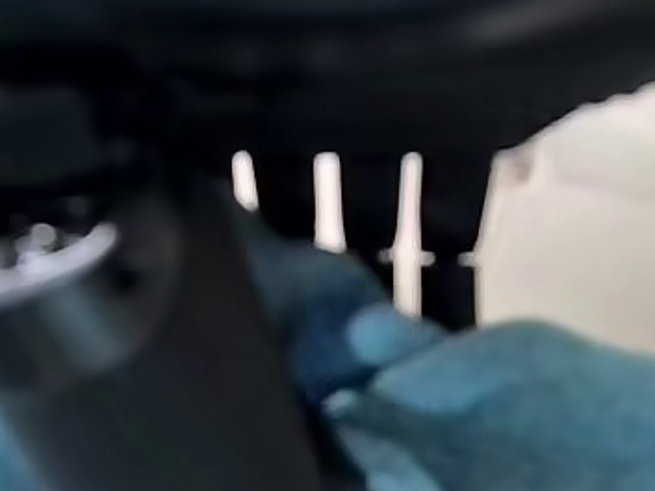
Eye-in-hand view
point (401, 339) observed depth = 4 in
sensor-to-point (540, 143) distance = 12 in
Euclidean distance point (258, 445) to point (540, 143) = 10 in
deeper of point (169, 88) and point (459, 465) = point (459, 465)
